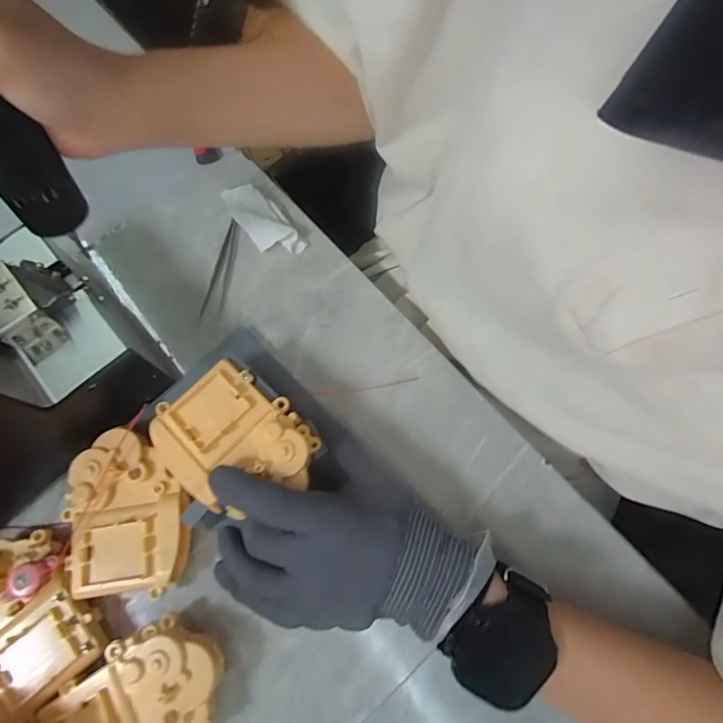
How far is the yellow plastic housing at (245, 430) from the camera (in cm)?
28.0
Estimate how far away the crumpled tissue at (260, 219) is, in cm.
39.2
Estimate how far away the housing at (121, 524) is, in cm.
29.2
